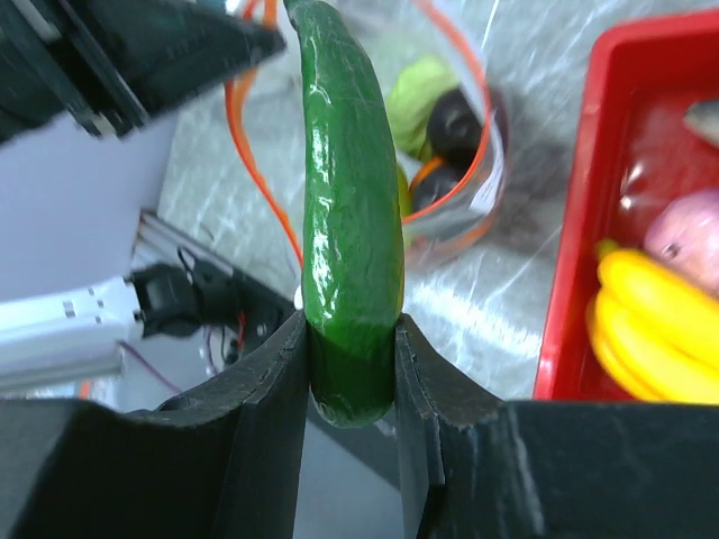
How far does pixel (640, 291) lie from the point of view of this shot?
11.0 inches
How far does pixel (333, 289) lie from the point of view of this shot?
4.9 inches
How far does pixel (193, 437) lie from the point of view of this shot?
1.9 inches
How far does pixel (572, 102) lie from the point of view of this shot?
15.0 inches
